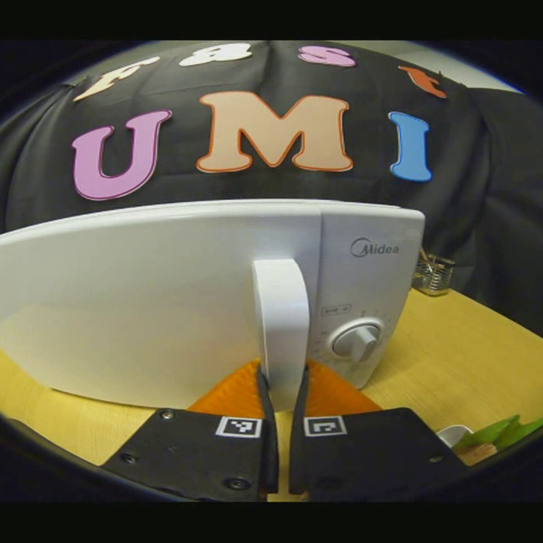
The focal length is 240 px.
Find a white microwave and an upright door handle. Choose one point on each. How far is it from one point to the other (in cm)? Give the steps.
White microwave: pixel (161, 302), depth ≈ 11.9 cm
Upright door handle: pixel (280, 317), depth ≈ 10.1 cm
Difference across the image ≈ 6.5 cm
Depth difference = 11.9 - 10.1 = 1.8 cm
Distance = √(difference across the image² + depth difference²) = √(6.5² + 1.8²) = 6.7 cm
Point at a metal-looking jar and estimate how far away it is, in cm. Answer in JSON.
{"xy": [434, 273], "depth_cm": 50.5}
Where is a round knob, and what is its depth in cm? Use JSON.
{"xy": [357, 341], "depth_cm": 15.4}
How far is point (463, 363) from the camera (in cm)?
26.6
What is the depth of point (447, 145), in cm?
47.8
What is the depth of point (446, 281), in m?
0.497
